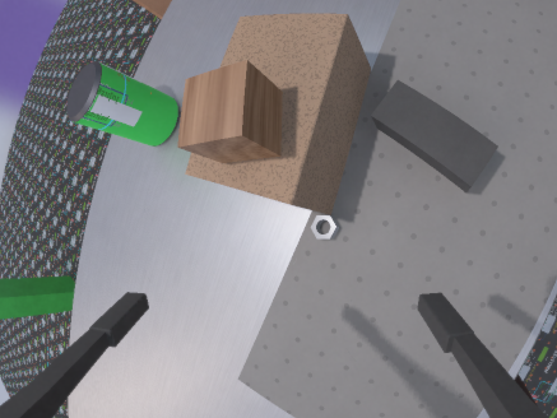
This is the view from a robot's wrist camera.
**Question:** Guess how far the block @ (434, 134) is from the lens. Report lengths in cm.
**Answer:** That's 20.4 centimetres.

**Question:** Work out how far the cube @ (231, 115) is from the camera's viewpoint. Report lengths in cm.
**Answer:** 16.1 centimetres.

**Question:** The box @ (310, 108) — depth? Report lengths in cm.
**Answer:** The depth is 19.1 centimetres.

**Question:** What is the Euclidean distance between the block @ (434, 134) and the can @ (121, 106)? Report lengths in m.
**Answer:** Approximately 0.284 metres.

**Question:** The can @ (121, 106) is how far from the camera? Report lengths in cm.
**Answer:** Maybe 28.3 centimetres.

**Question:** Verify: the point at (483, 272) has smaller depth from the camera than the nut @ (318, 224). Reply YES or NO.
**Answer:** YES

